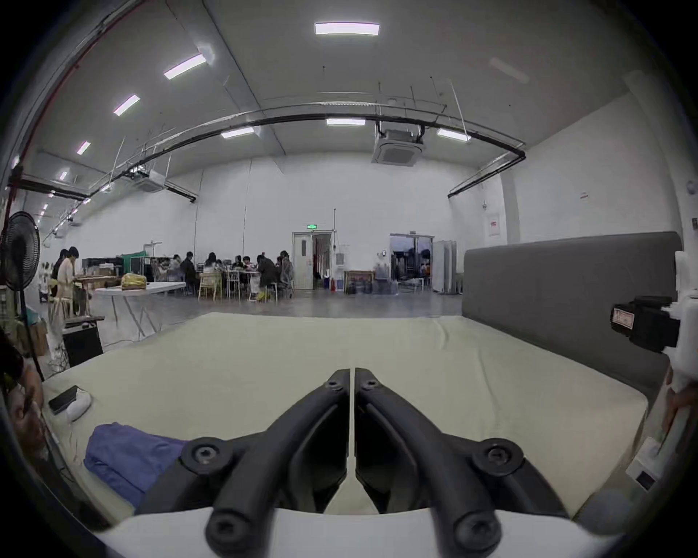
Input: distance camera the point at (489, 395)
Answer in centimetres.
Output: Maybe 44.6 cm.
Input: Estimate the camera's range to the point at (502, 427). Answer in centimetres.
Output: I'd say 30.8 cm.
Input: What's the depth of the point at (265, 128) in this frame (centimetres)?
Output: The point at (265, 128) sits about 477.6 cm away.
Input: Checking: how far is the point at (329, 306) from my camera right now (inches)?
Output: Depth: 181.9 in.
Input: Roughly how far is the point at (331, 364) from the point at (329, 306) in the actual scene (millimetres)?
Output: approx 3927 mm
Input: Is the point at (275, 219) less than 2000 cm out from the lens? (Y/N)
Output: Y.
